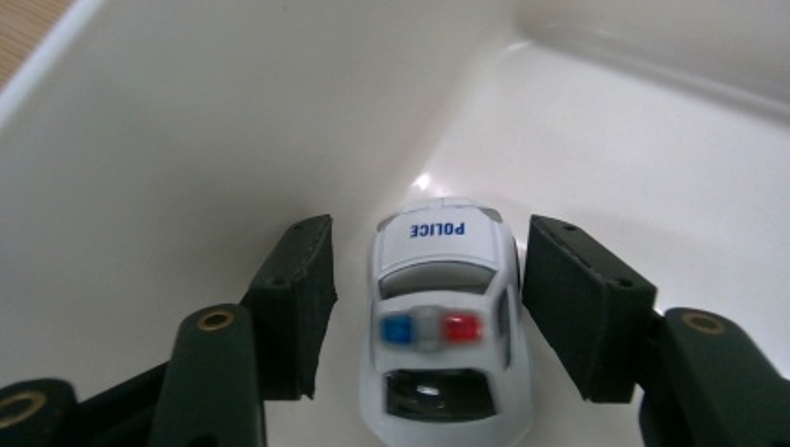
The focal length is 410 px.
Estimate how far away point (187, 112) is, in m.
0.07
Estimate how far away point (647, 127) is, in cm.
12.1
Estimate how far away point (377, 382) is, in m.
0.08
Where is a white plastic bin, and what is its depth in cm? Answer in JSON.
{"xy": [213, 120], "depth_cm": 7.1}
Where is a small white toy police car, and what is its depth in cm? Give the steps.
Location: (446, 367)
Opposite edges: (369, 323), (520, 323)
Apparent span = 520 − 369 = 151 px
Real span ≈ 3.2 cm
Depth = focal length × real span / apparent span = 410 × 3.2 / 151 = 8.7 cm
